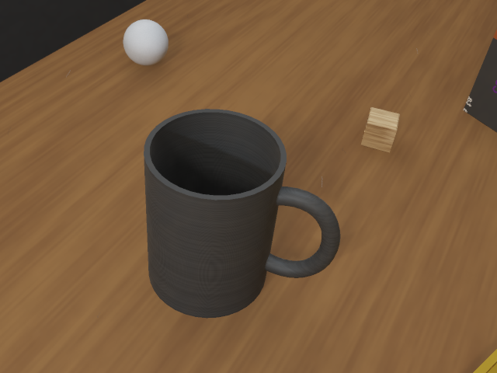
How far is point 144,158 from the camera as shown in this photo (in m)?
0.285

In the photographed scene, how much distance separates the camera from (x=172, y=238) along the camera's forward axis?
29.4cm

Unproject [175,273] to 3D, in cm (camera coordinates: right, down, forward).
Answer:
(-4.0, 4.7, 31.2)

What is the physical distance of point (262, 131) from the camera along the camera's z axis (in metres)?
0.314

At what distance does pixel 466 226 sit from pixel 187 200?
0.229m

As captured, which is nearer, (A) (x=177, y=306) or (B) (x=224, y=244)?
(B) (x=224, y=244)

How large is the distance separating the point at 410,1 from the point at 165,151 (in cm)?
47.7

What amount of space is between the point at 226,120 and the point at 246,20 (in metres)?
0.316

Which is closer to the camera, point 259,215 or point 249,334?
point 259,215

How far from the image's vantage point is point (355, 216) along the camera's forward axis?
404 millimetres

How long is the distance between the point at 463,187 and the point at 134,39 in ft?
0.973

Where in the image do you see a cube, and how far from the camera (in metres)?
(380, 130), 0.450 metres

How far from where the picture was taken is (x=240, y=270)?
0.309 m

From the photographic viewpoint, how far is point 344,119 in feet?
1.609

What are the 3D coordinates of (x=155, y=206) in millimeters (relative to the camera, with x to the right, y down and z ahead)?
(-47, 10, 290)

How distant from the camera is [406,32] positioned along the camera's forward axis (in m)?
0.621

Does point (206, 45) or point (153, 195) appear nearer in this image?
point (153, 195)

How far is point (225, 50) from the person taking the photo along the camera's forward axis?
55.8cm
